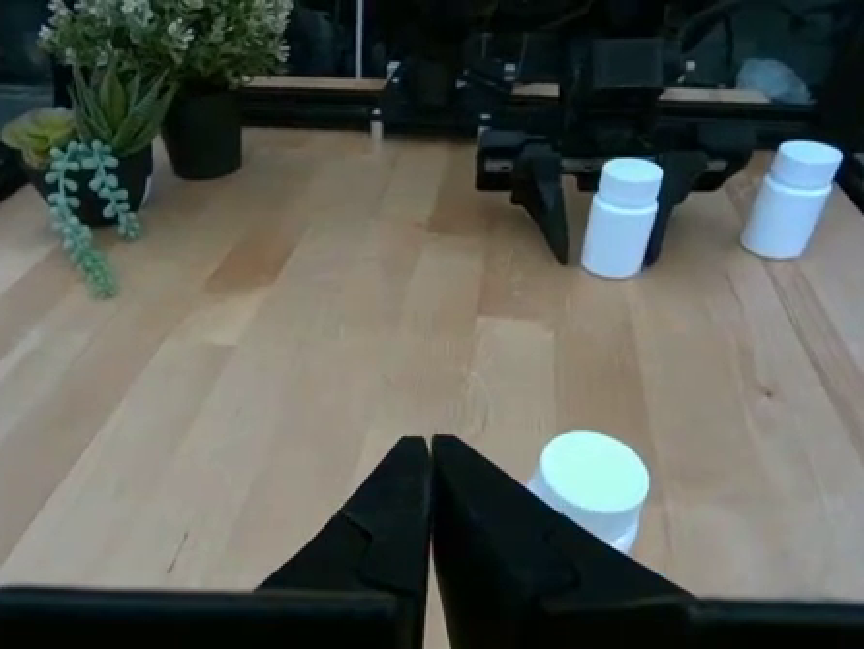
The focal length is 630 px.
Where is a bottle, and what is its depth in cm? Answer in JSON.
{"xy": [626, 200], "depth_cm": 39.4}
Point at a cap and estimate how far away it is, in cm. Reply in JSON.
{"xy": [806, 161], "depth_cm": 40.2}
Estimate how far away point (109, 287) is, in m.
0.436
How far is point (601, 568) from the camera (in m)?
0.061
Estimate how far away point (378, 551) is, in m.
0.065
